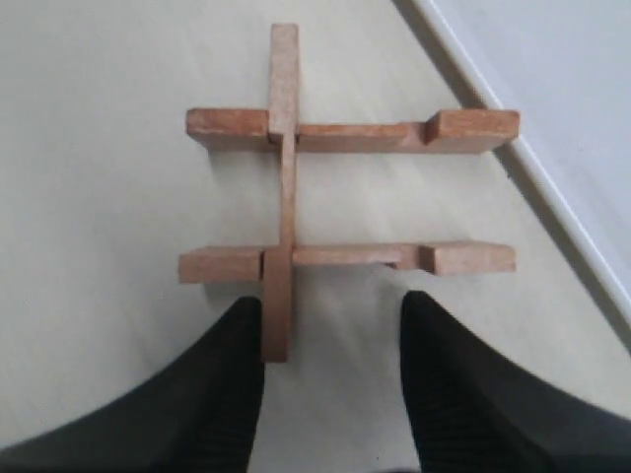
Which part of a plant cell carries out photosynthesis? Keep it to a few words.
The chloroplast
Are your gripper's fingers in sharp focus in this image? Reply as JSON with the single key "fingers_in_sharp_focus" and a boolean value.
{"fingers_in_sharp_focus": false}
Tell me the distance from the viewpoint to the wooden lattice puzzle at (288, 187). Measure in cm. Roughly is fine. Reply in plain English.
Its depth is about 11 cm.
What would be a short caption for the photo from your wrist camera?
Notched wooden pieces on a pale surface
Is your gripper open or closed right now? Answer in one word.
Open
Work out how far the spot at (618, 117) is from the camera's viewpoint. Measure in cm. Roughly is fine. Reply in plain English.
The depth is 14 cm.
